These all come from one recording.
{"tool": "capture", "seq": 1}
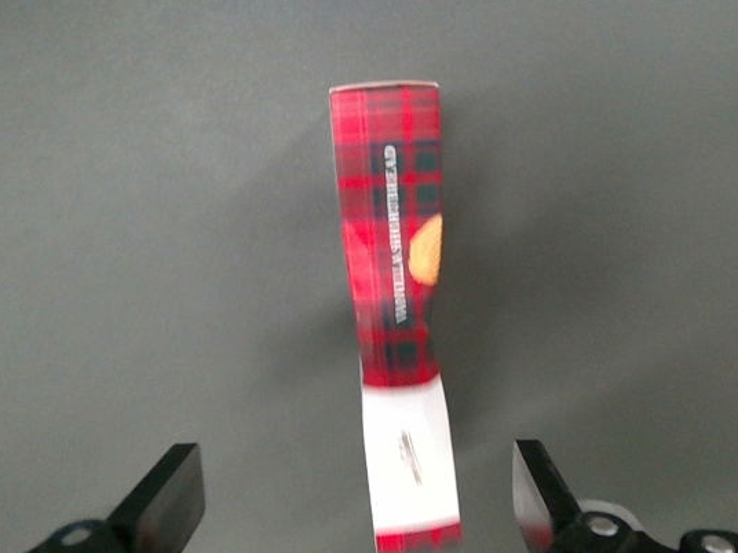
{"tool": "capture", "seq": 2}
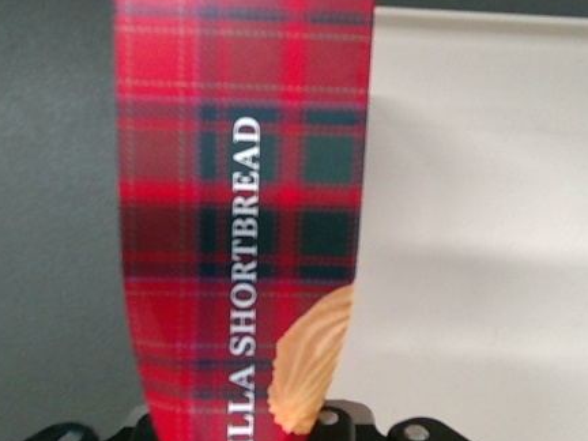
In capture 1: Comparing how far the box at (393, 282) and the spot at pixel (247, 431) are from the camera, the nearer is the box at (393, 282).
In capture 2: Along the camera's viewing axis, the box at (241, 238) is 9 centimetres out.
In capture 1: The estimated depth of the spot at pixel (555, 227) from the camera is 32 centimetres.
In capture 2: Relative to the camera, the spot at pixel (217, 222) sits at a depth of 9 centimetres.
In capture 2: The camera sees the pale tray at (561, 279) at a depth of 25 centimetres.
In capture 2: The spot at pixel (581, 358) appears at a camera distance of 25 centimetres.
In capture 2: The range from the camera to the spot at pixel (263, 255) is 9 centimetres.
